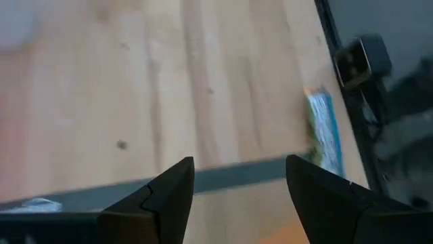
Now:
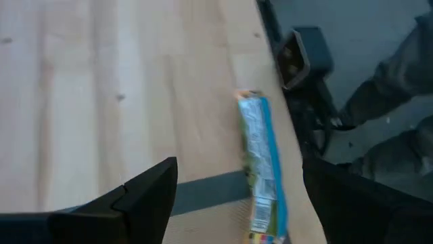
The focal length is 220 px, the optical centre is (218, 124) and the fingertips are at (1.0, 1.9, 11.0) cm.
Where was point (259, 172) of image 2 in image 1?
[324, 153]
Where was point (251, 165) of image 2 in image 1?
[317, 147]
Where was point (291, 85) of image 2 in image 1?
[351, 83]
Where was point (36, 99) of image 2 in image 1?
[148, 93]
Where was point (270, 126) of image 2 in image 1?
[332, 117]
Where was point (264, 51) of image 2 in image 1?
[324, 53]
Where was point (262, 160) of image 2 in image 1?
[326, 143]
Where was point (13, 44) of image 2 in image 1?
[128, 50]
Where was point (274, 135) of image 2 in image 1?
[336, 124]
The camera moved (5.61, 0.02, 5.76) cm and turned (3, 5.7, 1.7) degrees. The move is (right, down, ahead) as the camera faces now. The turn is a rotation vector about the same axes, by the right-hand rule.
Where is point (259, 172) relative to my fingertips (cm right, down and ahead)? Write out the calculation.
Same point in image 1: (324, 153)
Lens distortion: small
With the camera's turn undone = (324, 153) rotated by (-3, -5.7, -1.7) degrees = (300, 161)
Disparity in x = 300 - 259 = 41 px
Pixels from centre = 300 - 218 = 82 px
Depth = (focal length × move right - pixels from centre × move ahead) / disparity = (220 × 5.61 - 82 × 5.76) / 41 = (1234.2 - 472.32) / 41 = 761.88 / 41 = 18.6 cm
Right of the camera = (x - centre x) × depth / focal length = (259 - 218) × 18.6 / 220 = 3.5 cm
Down from the camera = (y - centre y) × depth / focal length = (172 - 124) × 18.6 / 220 = 4.1 cm
Offset = (right, down, depth) - fingertips = (3.5, 4.1, 18.6) - (1.0, 1.9, 11.0) = (2.5, 2.2, 7.6) cm
Between the fingers? no
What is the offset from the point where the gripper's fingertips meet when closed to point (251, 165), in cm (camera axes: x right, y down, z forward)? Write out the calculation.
Same point in image 1: (317, 147)
Lens distortion: small
With the camera's turn undone = (317, 147) rotated by (-3, -5.7, -1.7) degrees = (293, 155)
Disparity in x = 293 - 251 = 42 px
Pixels from centre = 293 - 218 = 75 px
Depth = (focal length × move right - pixels from centre × move ahead) / disparity = (220 × 5.61 - 75 × 5.76) / 42 = (1234.2 - 432) / 42 = 802.2 / 42 = 19.1 cm
Right of the camera = (x - centre x) × depth / focal length = (251 - 218) × 19.1 / 220 = 2.9 cm
Down from the camera = (y - centre y) × depth / focal length = (165 - 124) × 19.1 / 220 = 3.6 cm
Offset = (right, down, depth) - fingertips = (2.9, 3.6, 19.1) - (1.0, 1.9, 11.0) = (1.9, 1.7, 8.1) cm
Between the fingers? no
